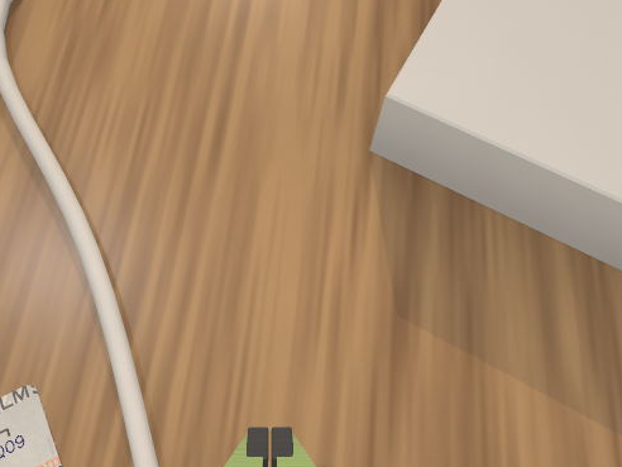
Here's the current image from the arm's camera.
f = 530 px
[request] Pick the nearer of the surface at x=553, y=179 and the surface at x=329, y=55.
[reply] surface at x=553, y=179
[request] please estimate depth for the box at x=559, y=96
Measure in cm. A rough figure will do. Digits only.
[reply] 17
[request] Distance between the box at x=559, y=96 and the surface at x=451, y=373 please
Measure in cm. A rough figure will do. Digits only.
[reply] 9
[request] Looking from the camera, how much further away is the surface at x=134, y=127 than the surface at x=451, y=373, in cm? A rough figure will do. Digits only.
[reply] 3
